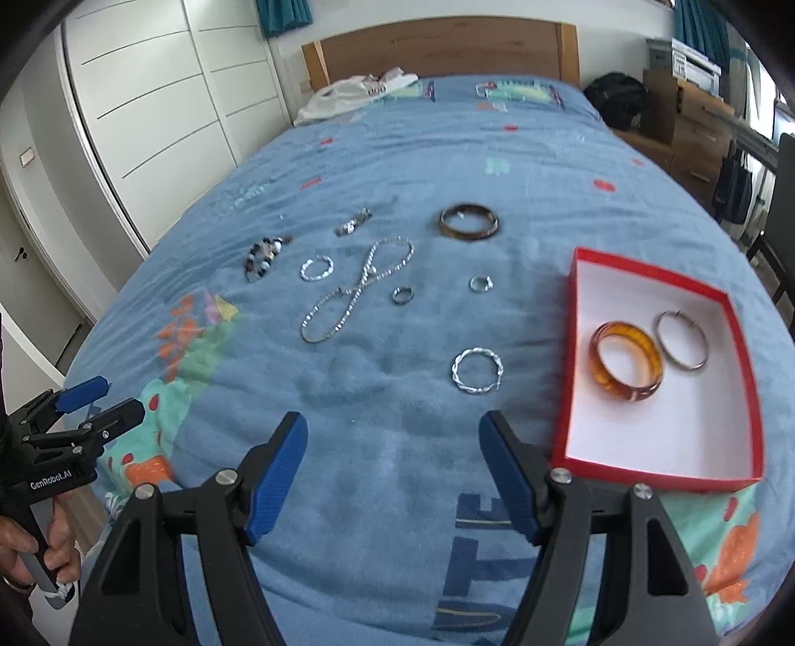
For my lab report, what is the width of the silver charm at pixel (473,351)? 0.040 metres wide.
